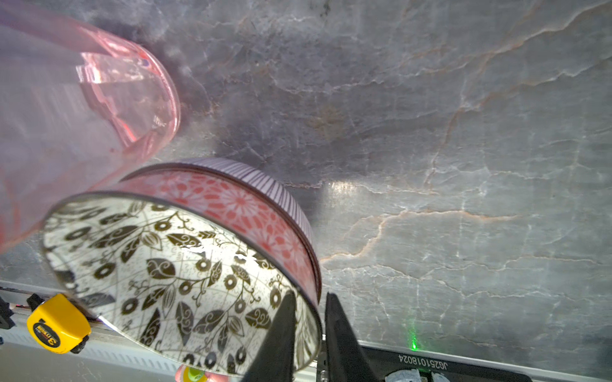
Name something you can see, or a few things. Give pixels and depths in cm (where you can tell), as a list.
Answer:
- yellow tape measure [57,325]: 23.7 cm
- black plate [464,370]

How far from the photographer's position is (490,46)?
0.102m

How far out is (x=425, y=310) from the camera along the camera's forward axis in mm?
178

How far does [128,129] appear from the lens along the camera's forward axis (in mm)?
98

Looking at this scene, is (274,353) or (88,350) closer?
(274,353)

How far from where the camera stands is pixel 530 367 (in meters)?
0.191

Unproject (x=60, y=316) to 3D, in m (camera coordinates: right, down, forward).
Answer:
(-0.280, 0.139, 0.241)

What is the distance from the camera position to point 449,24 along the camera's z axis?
10.1 cm

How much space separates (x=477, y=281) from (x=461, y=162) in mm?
94

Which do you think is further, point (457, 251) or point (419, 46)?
point (457, 251)

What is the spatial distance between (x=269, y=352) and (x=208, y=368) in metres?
0.087

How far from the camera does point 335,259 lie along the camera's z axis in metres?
0.169

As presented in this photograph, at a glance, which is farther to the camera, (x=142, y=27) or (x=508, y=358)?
(x=508, y=358)

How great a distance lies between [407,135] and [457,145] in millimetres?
29

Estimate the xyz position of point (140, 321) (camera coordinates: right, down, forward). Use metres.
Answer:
(-0.088, 0.067, 0.112)

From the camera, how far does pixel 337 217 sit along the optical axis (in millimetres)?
152

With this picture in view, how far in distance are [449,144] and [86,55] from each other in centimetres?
17.4

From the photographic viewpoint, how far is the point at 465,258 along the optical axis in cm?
15.2
